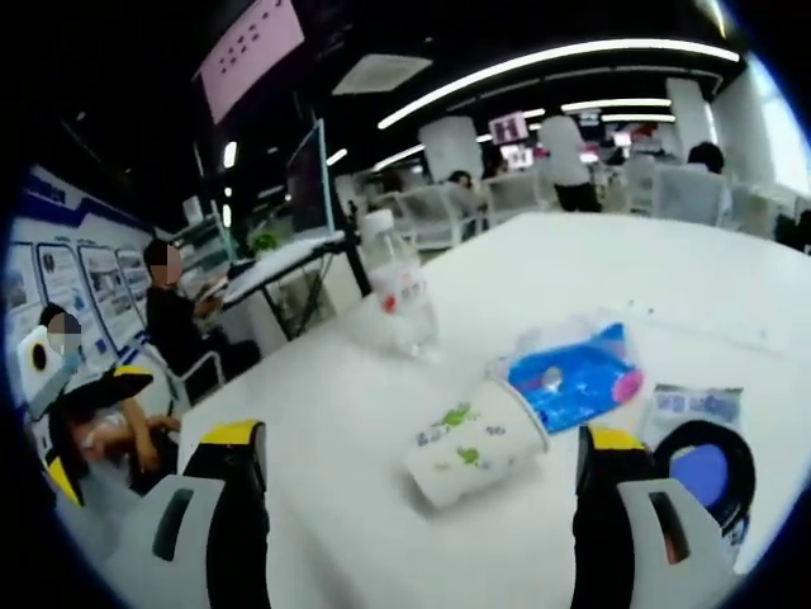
Does the white paper cup need to move down or up in the image so that it reaches the bottle?
up
left or right: which way does the monitor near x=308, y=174 go to reach the white paper cup?
right
The white paper cup is fixed. To meet it, should the monitor go farther from the camera or closer to the camera? Reply with one of those two words.
closer
Quick one: is the monitor farther from the lens than the bottle, or closer?
farther
